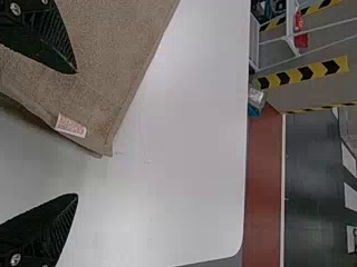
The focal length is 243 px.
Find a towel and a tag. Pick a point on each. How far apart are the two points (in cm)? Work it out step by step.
Towel: pixel (106, 49), depth ≈ 28.9 cm
Tag: pixel (72, 126), depth ≈ 22.8 cm
Offset across the image ≈ 9.5 cm
Depth offset = 28.9 − 22.8 = 6.1 cm
Total distance = √(offset across the image² + depth offset²) = √(9.5² + 6.1²) = 11.3 cm
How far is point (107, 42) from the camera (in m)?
0.290
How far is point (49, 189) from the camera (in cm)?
23.4
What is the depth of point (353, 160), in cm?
636.2
